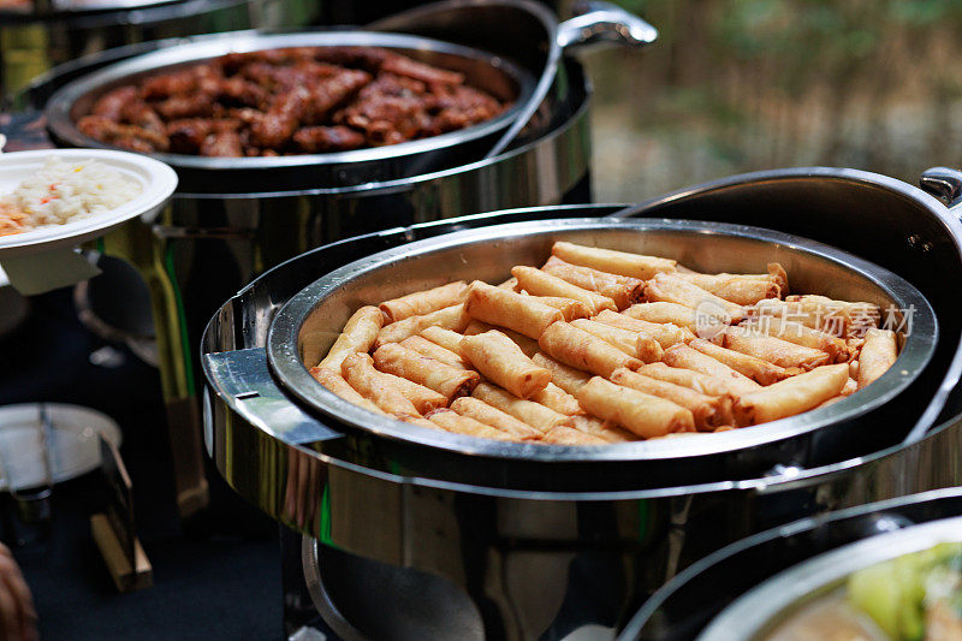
**Question:** Next: overall length of the barbecued meat in pan near 286,105. (Unit: mm) Just the number.
**Answer:** 364

**Question:** What's the distance from my viewpoint to the barbecued meat in pan near 286,105 in mm? Just the number.
**Answer:** 1285

**Question:** What is the longest measurement of the golden fried roll near 612,260 in mm? Just the number.
**Answer:** 79

**Question:** Give an estimate of the overall length of the pile of spring rolls near 605,352. (Unit: mm) Just the number.
**Answer:** 333

**Question:** Tell me the distance between the camera and the pile of spring rolls near 605,352. (Unit: mm) Just the number.
**Answer:** 872

